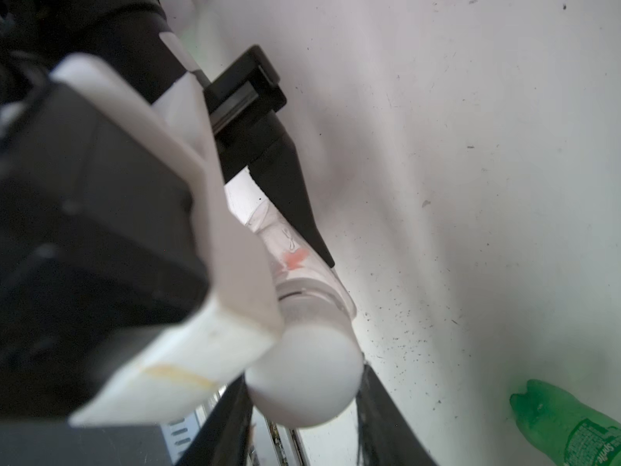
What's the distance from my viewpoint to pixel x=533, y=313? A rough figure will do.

12 in.

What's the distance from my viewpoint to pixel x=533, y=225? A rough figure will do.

12 in.

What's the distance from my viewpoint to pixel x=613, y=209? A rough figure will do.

12 in.

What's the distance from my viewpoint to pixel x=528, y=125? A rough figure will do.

12 in.

